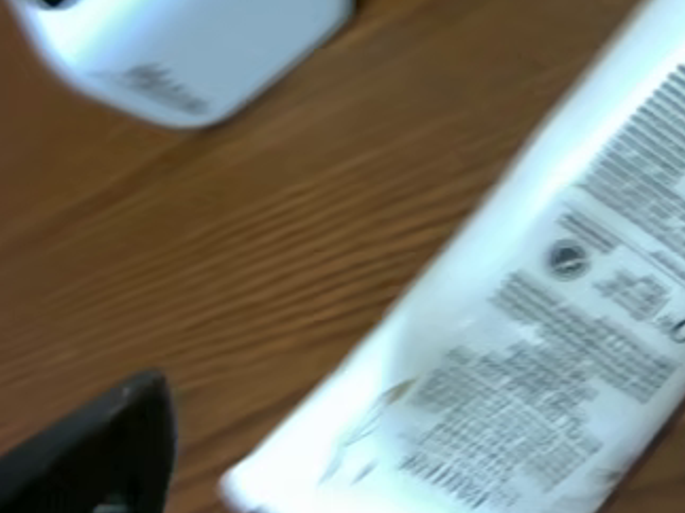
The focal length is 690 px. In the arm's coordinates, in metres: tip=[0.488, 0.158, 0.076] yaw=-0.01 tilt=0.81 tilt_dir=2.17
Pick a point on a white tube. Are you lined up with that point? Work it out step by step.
White tube: pixel (654, 157)
Going straight down, the gripper lands at: (585, 375)
Offset right in the image ≈ 0.018 m
Offset up in the image ≈ 0.044 m
Image right, in the arm's axes = (cos(yaw), sin(yaw)) = (cos(-0.01), sin(-0.01)) = (1.000, -0.010)
Image up, in the arm's axes = (-sin(yaw), cos(yaw)) = (0.010, 1.000)
Move = offset right × image right + offset up × image up = 0.018 × (1.000, -0.010) + 0.044 × (0.010, 1.000) = (0.018, 0.044) m
Goal = tip + move = (0.488, 0.158) + (0.018, 0.044) = (0.506, 0.202) m
Length of the move = √(0.018² + 0.044²) = 0.048 m
Lined up (within 0.02 m)? 0.048 ≥ 0.02, so no
